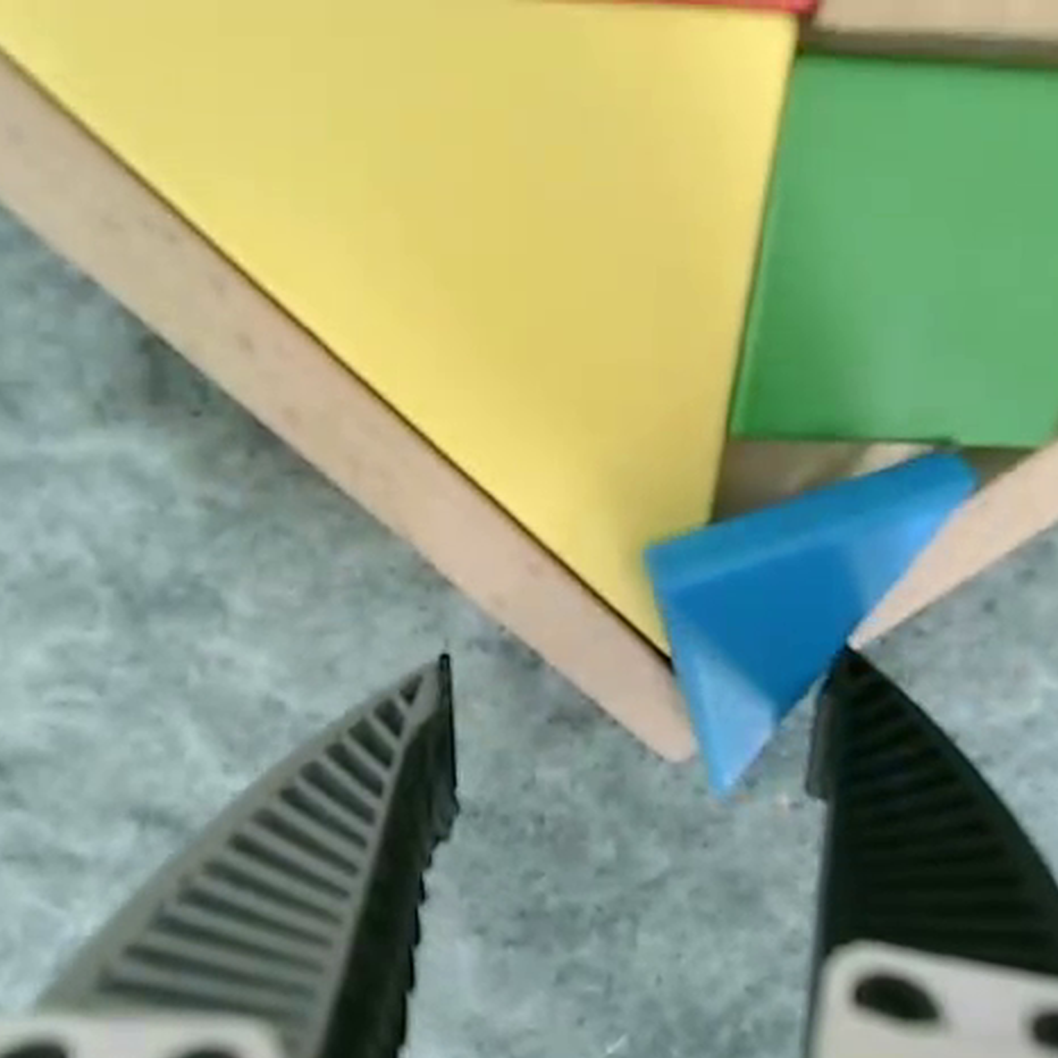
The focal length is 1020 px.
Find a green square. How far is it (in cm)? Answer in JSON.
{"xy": [945, 239], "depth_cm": 9.6}
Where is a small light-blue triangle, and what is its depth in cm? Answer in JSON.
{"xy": [786, 600], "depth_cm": 10.9}
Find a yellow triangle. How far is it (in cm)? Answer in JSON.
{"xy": [425, 228], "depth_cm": 9.4}
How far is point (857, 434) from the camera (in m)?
0.108
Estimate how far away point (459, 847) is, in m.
0.151
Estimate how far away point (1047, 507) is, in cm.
11.6
